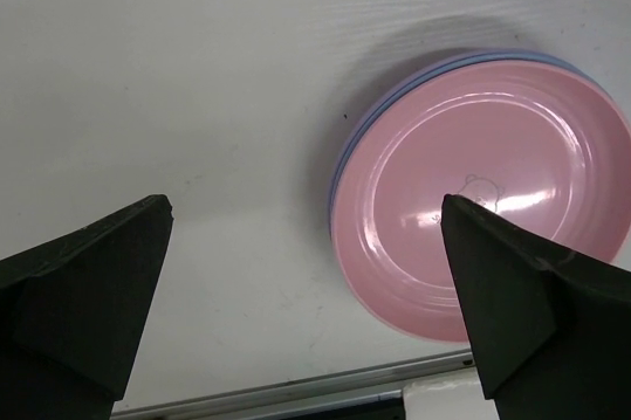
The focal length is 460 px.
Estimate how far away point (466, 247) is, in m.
0.13
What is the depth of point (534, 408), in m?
0.09
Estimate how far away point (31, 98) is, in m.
0.26
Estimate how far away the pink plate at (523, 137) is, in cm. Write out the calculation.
Physical span ≈ 18.9 cm
Opposite edges: (343, 267), (620, 115)
Apparent span = √((620 - 343)² + (267 - 115)²) = 316 px
Distance from the camera = focal length · physical span / apparent span = 460 · 18.9 / 316 = 27.5 cm
